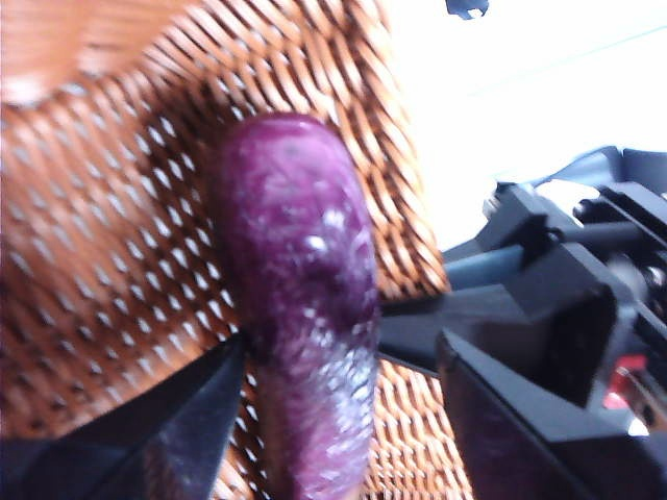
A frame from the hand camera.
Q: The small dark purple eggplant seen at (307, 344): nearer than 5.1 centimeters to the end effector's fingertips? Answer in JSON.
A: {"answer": true}
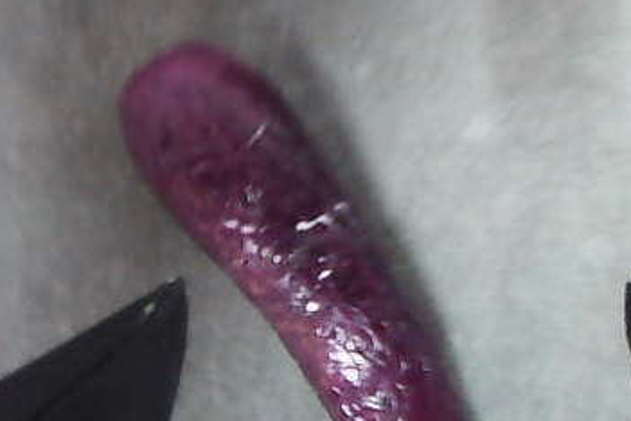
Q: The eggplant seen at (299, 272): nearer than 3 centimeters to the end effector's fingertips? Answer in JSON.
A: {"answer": false}
